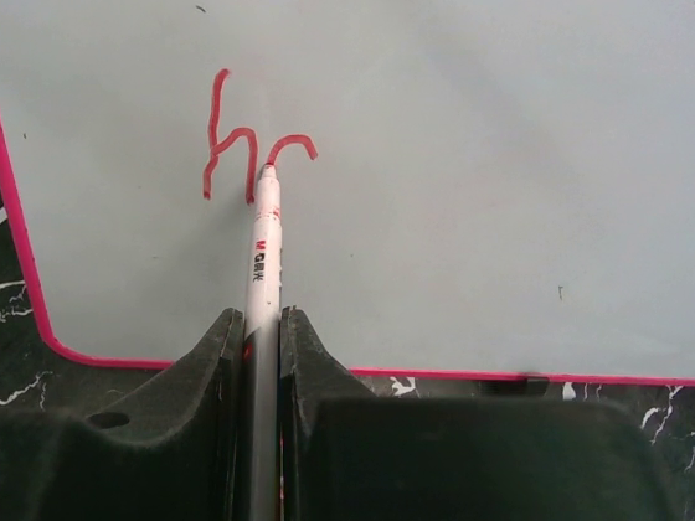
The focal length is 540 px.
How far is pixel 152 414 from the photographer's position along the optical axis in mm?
75

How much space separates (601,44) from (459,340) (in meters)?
0.149

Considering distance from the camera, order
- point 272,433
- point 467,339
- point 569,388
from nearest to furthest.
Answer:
point 272,433 < point 467,339 < point 569,388

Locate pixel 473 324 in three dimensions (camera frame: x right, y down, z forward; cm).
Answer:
(6.0, 3.1, 26.9)

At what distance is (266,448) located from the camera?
0.358ft

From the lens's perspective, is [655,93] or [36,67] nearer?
[36,67]

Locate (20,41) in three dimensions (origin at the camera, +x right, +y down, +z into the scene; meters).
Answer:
(-0.096, -0.064, 0.147)

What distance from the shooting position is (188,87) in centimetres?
16.5

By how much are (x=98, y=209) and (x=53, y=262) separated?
0.036 meters

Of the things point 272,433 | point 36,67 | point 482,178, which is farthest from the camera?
point 482,178

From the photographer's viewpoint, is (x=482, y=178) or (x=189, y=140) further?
(x=482, y=178)

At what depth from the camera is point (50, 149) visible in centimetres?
17.2

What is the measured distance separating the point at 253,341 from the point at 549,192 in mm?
139

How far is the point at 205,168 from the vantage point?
18.7 cm

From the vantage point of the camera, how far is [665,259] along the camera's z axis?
0.252 m

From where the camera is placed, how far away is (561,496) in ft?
0.105

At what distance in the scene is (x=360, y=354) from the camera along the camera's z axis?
275mm

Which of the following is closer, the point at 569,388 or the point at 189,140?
the point at 189,140

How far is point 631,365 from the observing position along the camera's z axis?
312mm

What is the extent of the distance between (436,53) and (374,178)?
0.048 meters

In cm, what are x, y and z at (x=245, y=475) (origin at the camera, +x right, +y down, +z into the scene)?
(-2.1, 4.3, 10.6)

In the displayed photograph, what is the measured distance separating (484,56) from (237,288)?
0.429 ft

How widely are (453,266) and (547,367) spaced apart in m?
0.106
